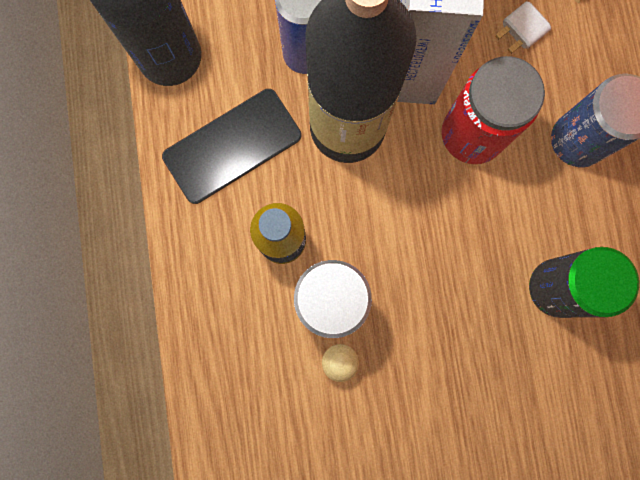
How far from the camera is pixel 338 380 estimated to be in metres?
0.67

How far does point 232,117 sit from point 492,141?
29.0cm

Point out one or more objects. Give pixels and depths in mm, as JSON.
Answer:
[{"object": "can", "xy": [599, 123], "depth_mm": 613}, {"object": "bottle", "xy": [278, 233], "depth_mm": 598}]

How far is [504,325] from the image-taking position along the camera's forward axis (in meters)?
0.71

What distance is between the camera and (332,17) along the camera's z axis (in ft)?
1.52

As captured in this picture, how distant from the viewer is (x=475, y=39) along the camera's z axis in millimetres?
747

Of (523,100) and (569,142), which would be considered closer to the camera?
(523,100)

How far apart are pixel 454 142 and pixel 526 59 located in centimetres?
15.2

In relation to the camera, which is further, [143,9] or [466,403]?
[466,403]

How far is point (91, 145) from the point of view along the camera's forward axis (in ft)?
4.57

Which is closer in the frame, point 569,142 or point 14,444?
point 569,142

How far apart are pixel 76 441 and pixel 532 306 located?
89.8 centimetres

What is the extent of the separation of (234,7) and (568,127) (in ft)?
1.32

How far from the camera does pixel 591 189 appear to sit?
725mm

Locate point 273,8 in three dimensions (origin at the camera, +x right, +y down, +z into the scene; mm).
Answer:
(-55, -273, 752)

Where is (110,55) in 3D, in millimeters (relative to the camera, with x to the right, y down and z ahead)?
(-466, -411, 1417)

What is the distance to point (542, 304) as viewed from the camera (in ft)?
2.24

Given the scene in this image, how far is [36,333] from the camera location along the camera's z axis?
109.1 centimetres
